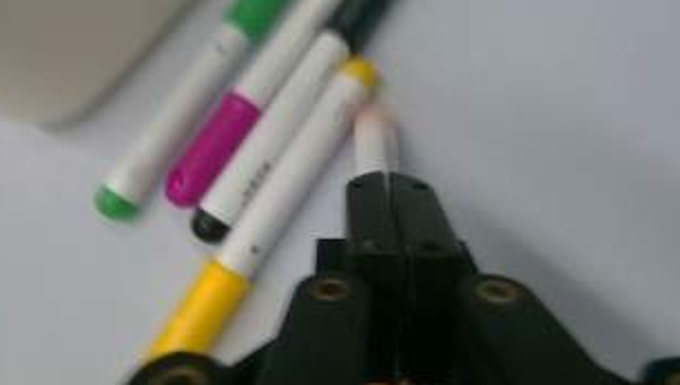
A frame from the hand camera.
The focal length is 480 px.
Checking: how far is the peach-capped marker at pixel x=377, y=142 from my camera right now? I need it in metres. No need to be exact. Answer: 0.17 metres
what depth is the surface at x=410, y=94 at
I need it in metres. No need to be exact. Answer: 0.18 metres
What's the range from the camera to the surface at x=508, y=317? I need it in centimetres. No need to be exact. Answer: 6 centimetres
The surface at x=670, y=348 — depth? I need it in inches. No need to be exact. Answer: 6 inches
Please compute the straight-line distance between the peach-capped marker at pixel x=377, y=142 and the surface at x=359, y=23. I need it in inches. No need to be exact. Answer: 2 inches
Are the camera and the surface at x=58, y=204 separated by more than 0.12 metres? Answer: yes
